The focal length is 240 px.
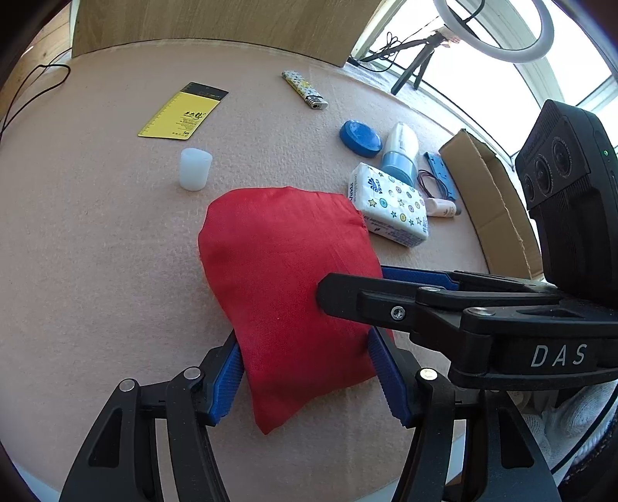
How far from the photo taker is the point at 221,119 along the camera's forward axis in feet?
0.590

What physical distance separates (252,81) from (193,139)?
129 mm

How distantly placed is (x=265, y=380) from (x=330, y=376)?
32 mm

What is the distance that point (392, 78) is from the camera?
418mm

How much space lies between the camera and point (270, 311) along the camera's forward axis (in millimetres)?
98

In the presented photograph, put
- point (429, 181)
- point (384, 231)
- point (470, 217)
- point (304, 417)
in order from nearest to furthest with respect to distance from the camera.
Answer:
point (304, 417) < point (384, 231) < point (429, 181) < point (470, 217)

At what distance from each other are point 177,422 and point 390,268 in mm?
142

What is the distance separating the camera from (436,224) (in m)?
0.244

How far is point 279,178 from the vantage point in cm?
18.0

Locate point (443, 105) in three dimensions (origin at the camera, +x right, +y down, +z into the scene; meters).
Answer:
(0.400, -0.472, 0.512)

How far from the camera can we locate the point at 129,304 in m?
0.110

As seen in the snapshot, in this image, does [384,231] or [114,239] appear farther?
[384,231]

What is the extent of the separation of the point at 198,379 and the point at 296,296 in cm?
5.3

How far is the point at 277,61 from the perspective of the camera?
0.257 meters

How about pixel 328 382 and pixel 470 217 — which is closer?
pixel 328 382

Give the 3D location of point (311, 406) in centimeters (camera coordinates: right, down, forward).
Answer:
(0.1, 9.0, 13.1)

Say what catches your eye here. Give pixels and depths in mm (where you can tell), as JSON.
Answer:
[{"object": "red cloth pouch", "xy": [285, 270], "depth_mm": 102}, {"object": "cardboard box", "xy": [491, 201], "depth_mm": 252}, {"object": "pink table", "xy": [96, 251]}]

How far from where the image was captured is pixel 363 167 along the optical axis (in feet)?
0.606
